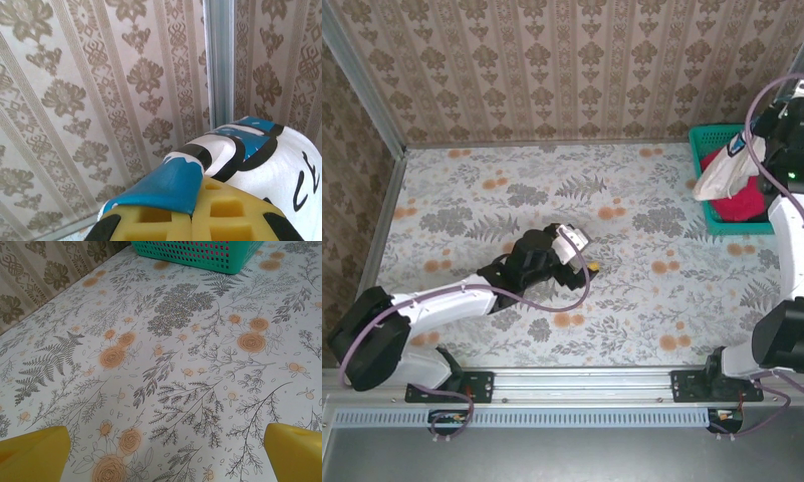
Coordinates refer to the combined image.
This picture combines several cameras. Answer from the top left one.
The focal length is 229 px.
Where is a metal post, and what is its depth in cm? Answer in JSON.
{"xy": [219, 43], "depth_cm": 41.4}
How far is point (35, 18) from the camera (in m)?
0.310
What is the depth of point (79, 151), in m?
0.438
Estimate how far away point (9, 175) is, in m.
0.405
